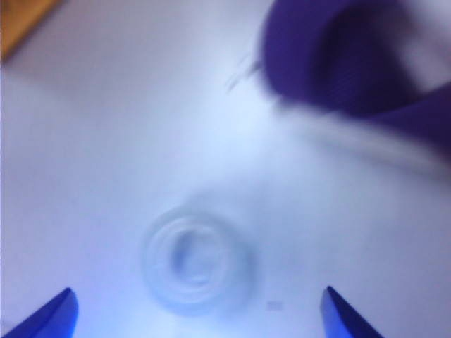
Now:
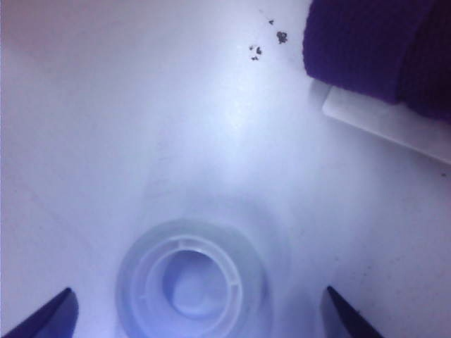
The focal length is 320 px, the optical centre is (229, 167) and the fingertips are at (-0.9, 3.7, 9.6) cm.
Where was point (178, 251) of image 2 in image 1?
[183, 230]
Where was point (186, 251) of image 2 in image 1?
[189, 229]
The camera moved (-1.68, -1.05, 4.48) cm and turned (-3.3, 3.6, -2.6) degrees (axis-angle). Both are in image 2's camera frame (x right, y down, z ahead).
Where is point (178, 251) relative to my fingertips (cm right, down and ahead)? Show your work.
In image 1: (183, 230)
Lens distortion: small
Without the rotation = (183, 230) rotated by (3.3, -3.6, 2.6) degrees = (160, 209)
Disparity in y = 209 - 251 = -42 px
Pixels from centre = 209 - 167 = 42 px
Depth = (focal length * move down - pixels from centre * move ahead) / disparity = (320 * (-1.05) - 42 * 4.48) / (-42) = (-336 - 188.16) / (-42) = -524.16 / (-42) = 12.5 cm
Right of the camera = (x - centre x) * depth / focal length = (178 - 229) * 12.5 / 320 = -2.0 cm
Down from the camera = (y - centre y) * depth / focal length = (251 - 167) * 12.5 / 320 = 3.3 cm
From the fingertips = (right, down, depth) - fingertips = (-2.0, 3.3, 12.5) - (-0.9, 3.7, 9.6) = (-1.1, -0.4, 2.9) cm
If I closed now, would that point be between the fingertips? no
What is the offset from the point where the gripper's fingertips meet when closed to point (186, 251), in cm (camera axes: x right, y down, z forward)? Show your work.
In image 1: (189, 229)
Lens distortion: small
Without the rotation = (189, 229) rotated by (3.3, -3.6, 2.6) degrees = (166, 208)
Disparity in y = 208 - 251 = -43 px
Pixels from centre = 208 - 167 = 41 px
Depth = (focal length * move down - pixels from centre * move ahead) / disparity = (320 * (-1.05) - 41 * 4.48) / (-43) = (-336 - 183.68) / (-43) = -519.68 / (-43) = 12.1 cm
Right of the camera = (x - centre x) * depth / focal length = (186 - 229) * 12.1 / 320 = -1.6 cm
Down from the camera = (y - centre y) * depth / focal length = (251 - 167) * 12.1 / 320 = 3.2 cm
From the fingertips = (right, down, depth) - fingertips = (-1.6, 3.2, 12.1) - (-0.9, 3.7, 9.6) = (-0.7, -0.5, 2.5) cm
If I closed now, would that point be between the fingertips? no
